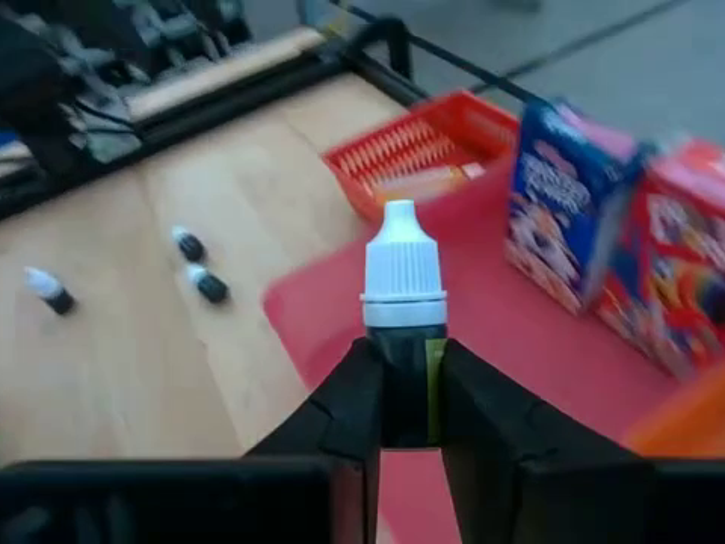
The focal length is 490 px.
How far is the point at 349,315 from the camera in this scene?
357 mm

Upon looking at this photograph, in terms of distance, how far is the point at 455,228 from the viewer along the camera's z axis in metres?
0.37

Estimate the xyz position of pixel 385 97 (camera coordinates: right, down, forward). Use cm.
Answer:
(2.7, -20.5, 57.5)

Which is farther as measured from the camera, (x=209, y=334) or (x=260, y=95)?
(x=260, y=95)

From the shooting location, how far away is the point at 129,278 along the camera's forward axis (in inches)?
17.18

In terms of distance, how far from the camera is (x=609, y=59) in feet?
7.05

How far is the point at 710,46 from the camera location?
2084 mm

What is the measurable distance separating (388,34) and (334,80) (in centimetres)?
9.1

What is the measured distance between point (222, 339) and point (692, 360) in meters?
0.31

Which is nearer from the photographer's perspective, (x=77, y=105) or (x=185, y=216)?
(x=185, y=216)

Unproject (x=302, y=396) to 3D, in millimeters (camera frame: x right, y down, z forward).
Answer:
(-40, 84, 329)

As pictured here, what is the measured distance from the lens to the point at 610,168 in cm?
24.8

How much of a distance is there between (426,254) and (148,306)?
14.50 inches

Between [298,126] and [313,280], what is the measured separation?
30.4cm

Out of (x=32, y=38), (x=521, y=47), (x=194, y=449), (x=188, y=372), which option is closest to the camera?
(x=194, y=449)

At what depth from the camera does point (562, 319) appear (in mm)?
336

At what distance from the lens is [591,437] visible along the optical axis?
0.06m
